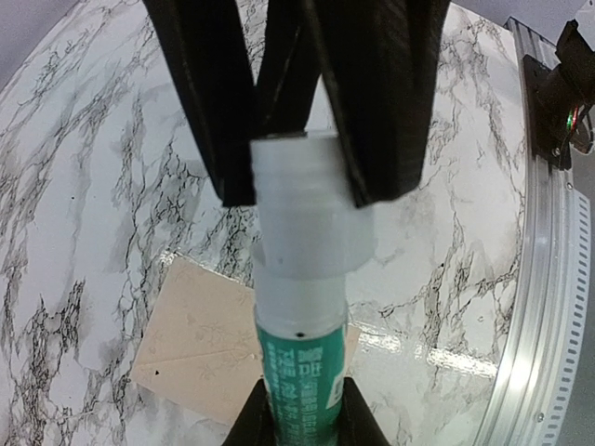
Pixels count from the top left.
camera-to-envelope located at 200,348 distance ... 22.3 cm.
more distant: the spot at pixel 316,144 or the spot at pixel 196,211 ... The spot at pixel 196,211.
the spot at pixel 412,247 depth value ... 25.8 cm.
closest to lens, the spot at pixel 473,395 or the spot at pixel 498,221 ... The spot at pixel 473,395.
true distance the envelope located at 200,348 to the spot at pixel 482,330 ... 24.2 cm.
